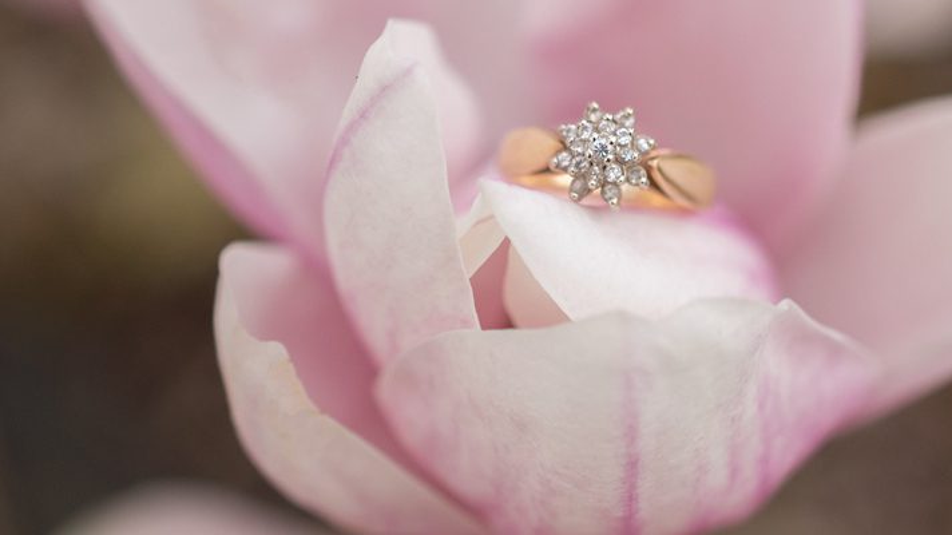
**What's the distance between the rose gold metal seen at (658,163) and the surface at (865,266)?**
approx 3.6 centimeters

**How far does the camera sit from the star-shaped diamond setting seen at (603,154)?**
The star-shaped diamond setting seen at (603,154) sits about 21.0 centimeters away.

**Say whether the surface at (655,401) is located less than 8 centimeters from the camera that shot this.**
no

